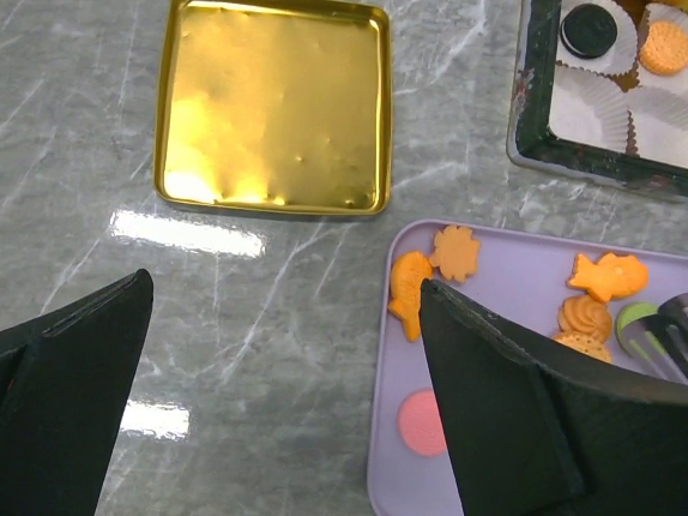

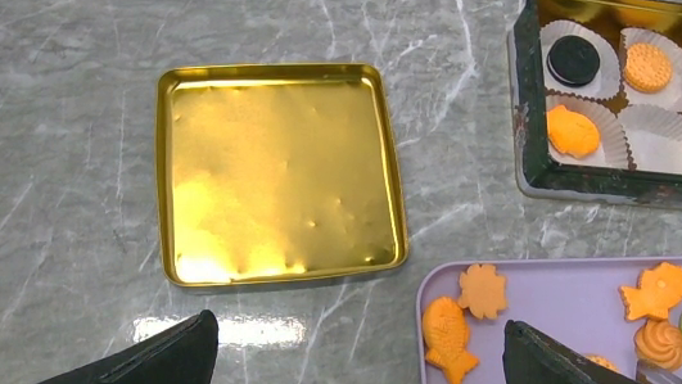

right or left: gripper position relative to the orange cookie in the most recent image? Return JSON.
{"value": "left"}

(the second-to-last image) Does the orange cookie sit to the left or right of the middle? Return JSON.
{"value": "right"}

